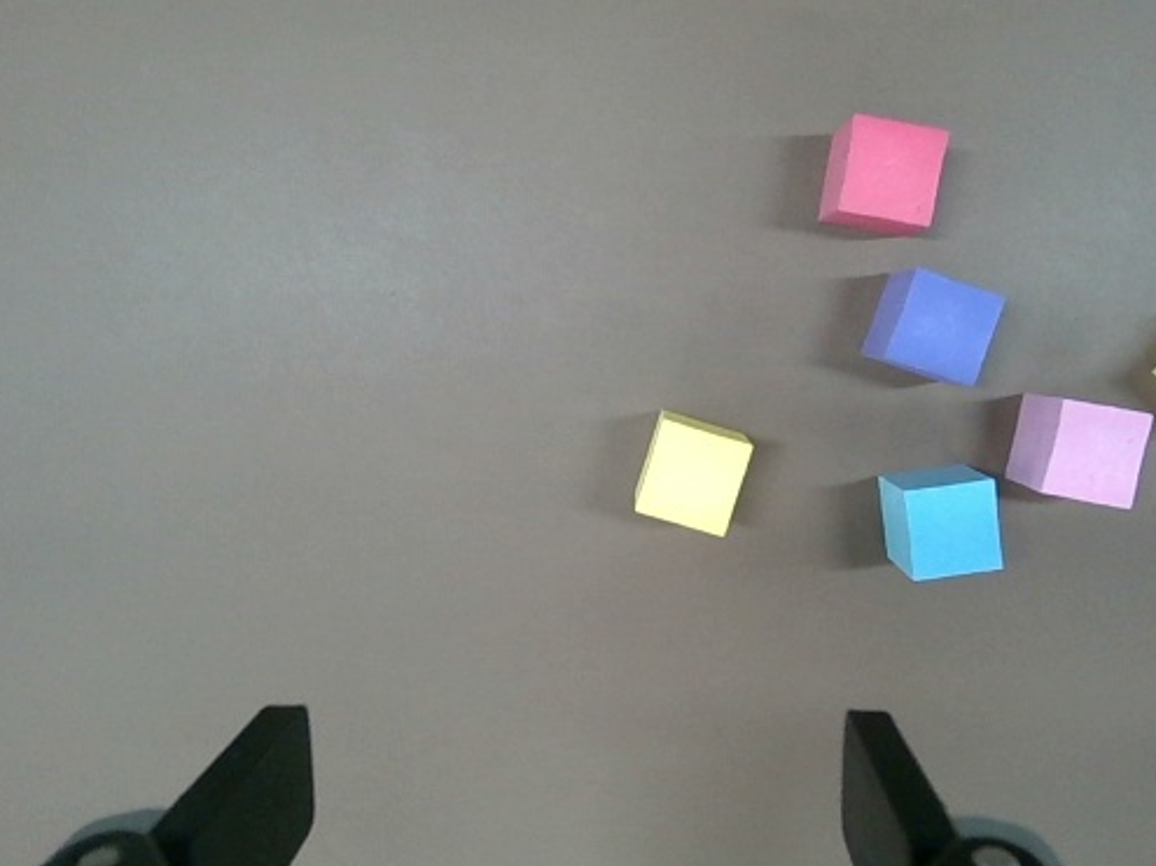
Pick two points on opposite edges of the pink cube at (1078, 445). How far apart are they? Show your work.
True size ≈ 6.3 cm
Edge pixels: (1069, 498), (1087, 402)
Size in pixels = √((1087 - 1069)² + (498 - 402)²) = 98 px
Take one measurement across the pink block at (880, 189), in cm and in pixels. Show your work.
True size ≈ 6.6 cm
Edge pixels: (873, 229), (893, 122)
Size in pixels = √((893 - 873)² + (229 - 122)²) = 109 px
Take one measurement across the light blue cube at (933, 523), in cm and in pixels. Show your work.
True size ≈ 7.1 cm
Edge pixels: (886, 529), (997, 515)
Size in pixels = √((997 - 886)² + (529 - 515)²) = 112 px
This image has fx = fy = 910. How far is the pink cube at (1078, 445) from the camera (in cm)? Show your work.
Depth = focal length · true size / size in pixels = 910 · 6.3 / 98 = 58.5 cm
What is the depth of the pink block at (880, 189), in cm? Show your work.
Depth = focal length · true size / size in pixels = 910 · 6.6 / 109 = 55.1 cm
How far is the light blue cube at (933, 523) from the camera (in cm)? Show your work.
Depth = focal length · true size / size in pixels = 910 · 7.1 / 112 = 57.7 cm
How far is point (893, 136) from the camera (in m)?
0.555
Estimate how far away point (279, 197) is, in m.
0.618
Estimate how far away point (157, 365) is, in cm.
63.1
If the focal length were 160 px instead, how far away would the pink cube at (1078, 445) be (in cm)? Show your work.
Depth = focal length · true size / size in pixels = 160 · 6.3 / 98 = 10.3 cm
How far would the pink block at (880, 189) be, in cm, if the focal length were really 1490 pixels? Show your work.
Depth = focal length · true size / size in pixels = 1490 · 6.6 / 109 = 90.2 cm
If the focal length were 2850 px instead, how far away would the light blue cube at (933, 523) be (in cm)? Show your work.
Depth = focal length · true size / size in pixels = 2850 · 7.1 / 112 = 180.7 cm
